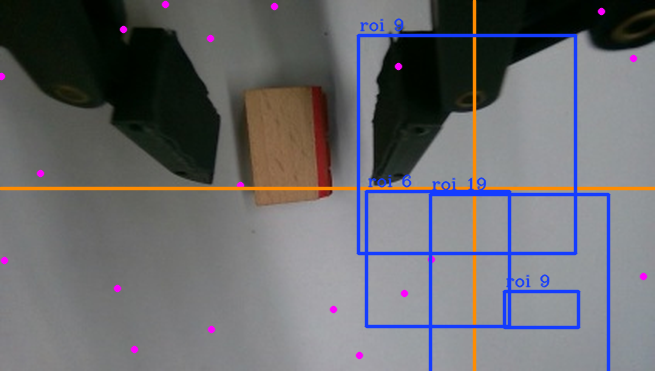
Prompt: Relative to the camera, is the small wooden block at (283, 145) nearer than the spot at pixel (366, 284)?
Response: Yes.

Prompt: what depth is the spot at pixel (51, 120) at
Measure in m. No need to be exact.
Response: Roughly 0.11 m.

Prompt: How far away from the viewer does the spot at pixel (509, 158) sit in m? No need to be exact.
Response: Roughly 0.13 m.

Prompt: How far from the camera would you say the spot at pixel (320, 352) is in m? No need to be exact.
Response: Roughly 0.14 m.

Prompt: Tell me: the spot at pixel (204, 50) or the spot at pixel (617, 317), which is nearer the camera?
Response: The spot at pixel (204, 50).

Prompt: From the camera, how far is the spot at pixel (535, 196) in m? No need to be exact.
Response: Roughly 0.13 m.

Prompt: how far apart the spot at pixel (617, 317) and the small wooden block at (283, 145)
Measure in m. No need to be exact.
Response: Roughly 0.17 m.

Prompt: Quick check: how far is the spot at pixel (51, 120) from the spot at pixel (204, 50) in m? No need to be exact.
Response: Roughly 0.05 m.

